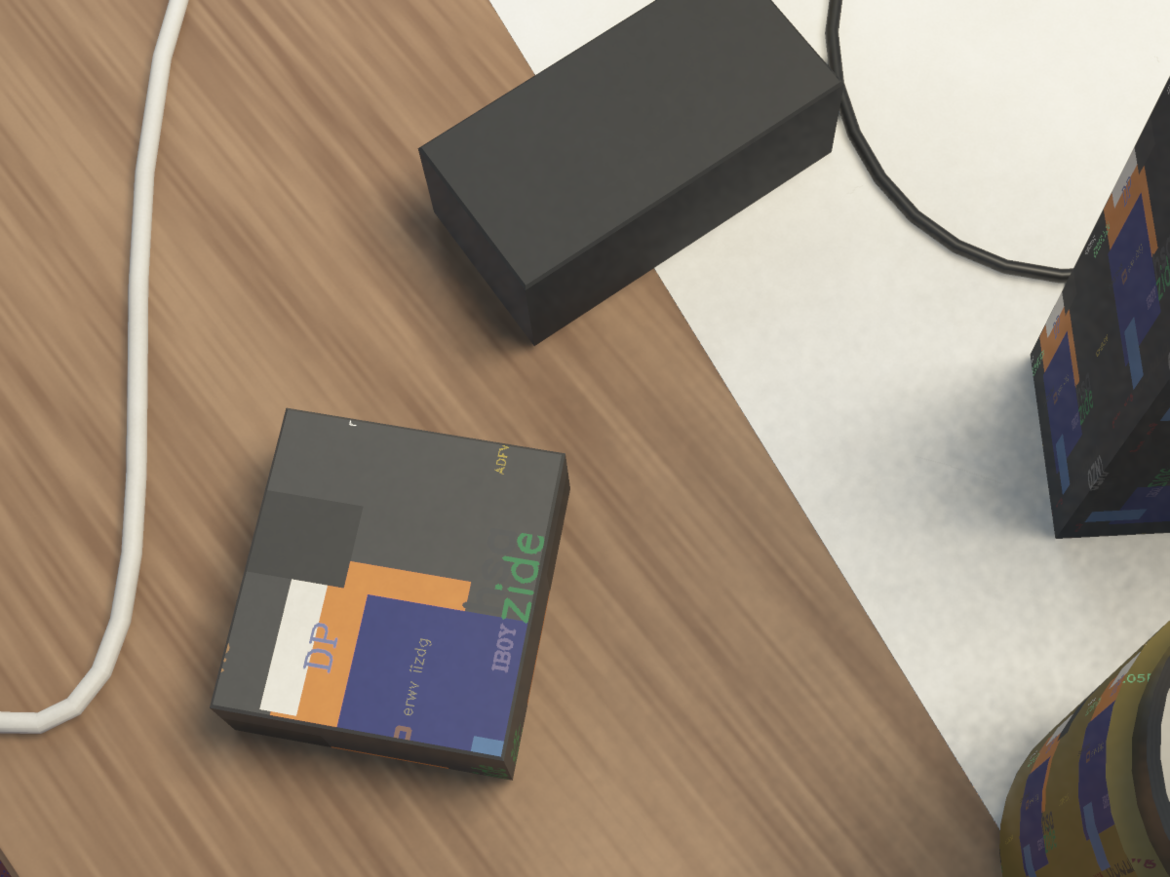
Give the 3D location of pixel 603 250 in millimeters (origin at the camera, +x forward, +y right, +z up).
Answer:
(484, 5, 49)

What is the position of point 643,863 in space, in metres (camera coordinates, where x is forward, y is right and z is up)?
(0.463, 0.015, -0.107)

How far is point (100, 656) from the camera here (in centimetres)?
48.0

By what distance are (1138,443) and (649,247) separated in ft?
0.485

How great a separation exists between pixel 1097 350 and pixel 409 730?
7.37 inches

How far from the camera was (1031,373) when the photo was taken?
50.2 centimetres

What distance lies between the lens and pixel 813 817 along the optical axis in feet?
1.525

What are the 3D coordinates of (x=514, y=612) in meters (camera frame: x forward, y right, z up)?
(0.454, -0.017, -0.043)

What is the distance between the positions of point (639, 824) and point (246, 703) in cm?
10.3

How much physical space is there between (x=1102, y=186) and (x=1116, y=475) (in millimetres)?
118

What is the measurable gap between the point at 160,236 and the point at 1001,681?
264 mm

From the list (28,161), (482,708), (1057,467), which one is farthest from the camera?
(28,161)

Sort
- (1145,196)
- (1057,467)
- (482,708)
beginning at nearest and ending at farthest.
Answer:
(1145,196) < (482,708) < (1057,467)

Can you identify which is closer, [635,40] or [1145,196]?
[1145,196]

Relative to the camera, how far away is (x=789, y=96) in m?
0.489

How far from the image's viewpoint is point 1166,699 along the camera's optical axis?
0.330 meters

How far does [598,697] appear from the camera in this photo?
1.566 feet

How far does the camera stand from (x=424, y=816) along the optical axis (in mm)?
469

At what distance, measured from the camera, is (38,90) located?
0.545 meters

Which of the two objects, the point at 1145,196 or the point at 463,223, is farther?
the point at 463,223

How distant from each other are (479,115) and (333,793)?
0.182m

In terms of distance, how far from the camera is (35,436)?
1.665ft
